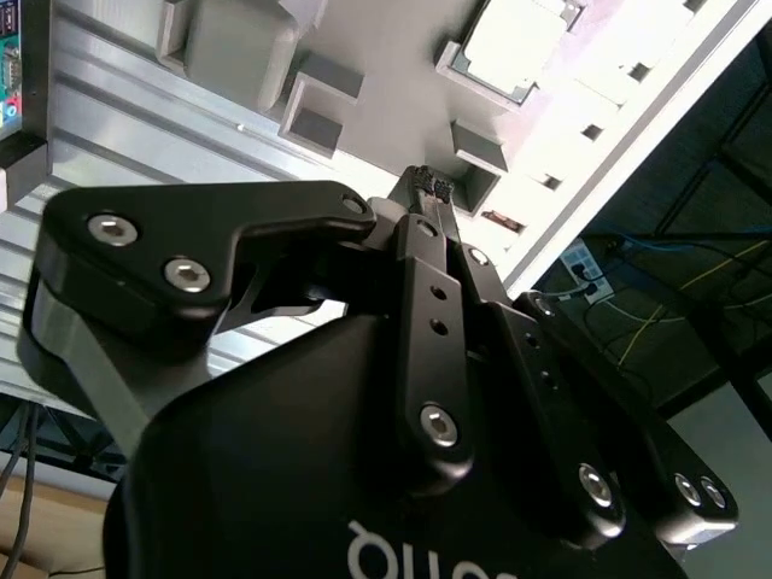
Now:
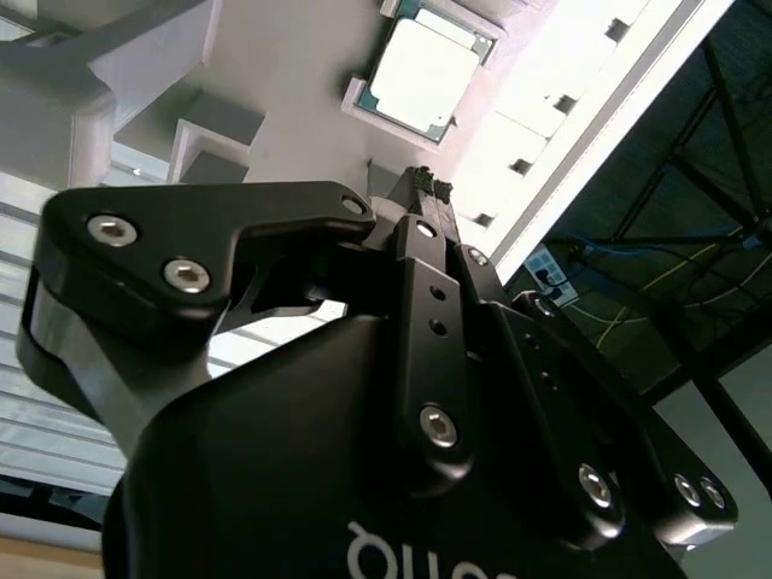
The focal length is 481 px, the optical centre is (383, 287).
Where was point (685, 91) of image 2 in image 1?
[737, 86]
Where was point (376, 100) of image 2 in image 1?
[469, 63]
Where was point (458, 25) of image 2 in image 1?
out of view
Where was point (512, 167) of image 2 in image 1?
[583, 132]
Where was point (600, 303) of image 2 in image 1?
[636, 300]
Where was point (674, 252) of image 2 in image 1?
[718, 249]
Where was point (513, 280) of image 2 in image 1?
[548, 274]
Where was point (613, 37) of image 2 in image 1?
[690, 8]
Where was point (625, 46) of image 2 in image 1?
[699, 19]
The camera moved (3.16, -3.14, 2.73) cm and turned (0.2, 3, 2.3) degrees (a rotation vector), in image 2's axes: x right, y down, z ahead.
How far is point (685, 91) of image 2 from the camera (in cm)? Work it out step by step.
Same point in image 1: (737, 86)
Lens distortion: small
Without the rotation = (737, 86) rotated by (-0.2, -3, -2.3) degrees = (691, 82)
Shift in y = 82 - 91 = -9 px, too small to triangulate
Depth by eye ~ 103.2 cm
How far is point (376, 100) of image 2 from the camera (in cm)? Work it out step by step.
Same point in image 1: (469, 63)
Lens distortion: small
Without the rotation = (469, 63) rotated by (-0.2, -3, -2.3) degrees = (434, 64)
Shift in x = 434 - 376 = 58 px
Pixels from centre = 434 - 383 = 51 px
Depth = (focal length * move right - pixels from centre * move ahead) / shift = (481 * 3.16 - 51 * 2.73) / 58 = (1519.96 - 139.23) / 58 = 1380.73 / 58 = 23.8 cm
